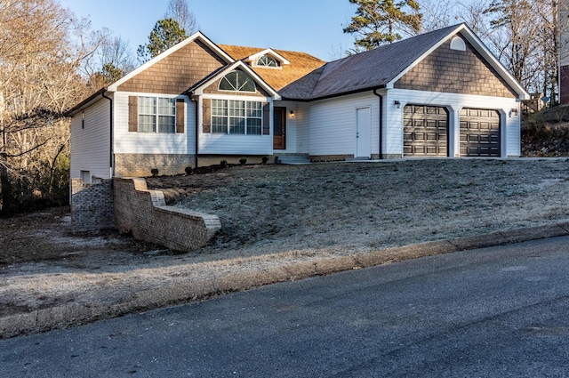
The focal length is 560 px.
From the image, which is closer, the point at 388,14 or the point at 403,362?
the point at 403,362

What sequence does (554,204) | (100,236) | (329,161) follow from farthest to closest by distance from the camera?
(329,161) → (100,236) → (554,204)

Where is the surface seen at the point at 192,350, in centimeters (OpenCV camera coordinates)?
(-80, 140, 482)

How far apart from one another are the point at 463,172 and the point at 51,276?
473 inches

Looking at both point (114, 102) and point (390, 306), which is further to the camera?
point (114, 102)

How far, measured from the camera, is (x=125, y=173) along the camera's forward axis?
73.9 ft

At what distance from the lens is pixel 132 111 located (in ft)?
73.9

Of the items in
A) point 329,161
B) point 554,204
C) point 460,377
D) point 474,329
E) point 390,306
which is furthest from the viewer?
point 329,161

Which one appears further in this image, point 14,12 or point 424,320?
point 14,12

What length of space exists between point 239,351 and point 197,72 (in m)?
20.7

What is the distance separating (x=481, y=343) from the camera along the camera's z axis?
452 cm

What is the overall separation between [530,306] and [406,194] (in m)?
8.48

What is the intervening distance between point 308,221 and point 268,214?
1494mm

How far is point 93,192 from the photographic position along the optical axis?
21.2 m

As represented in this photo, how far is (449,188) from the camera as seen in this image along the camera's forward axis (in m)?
14.1

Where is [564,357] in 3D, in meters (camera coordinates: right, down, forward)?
(2.09, 1.26, 4.15)

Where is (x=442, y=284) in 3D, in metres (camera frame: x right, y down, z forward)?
(1.86, 1.12, 6.55)

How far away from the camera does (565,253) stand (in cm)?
778

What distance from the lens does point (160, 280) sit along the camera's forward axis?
25.1 ft

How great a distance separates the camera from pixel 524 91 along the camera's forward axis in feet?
83.7

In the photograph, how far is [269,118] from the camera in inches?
974

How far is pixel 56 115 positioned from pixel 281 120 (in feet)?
37.3

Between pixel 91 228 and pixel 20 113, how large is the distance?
10.8m
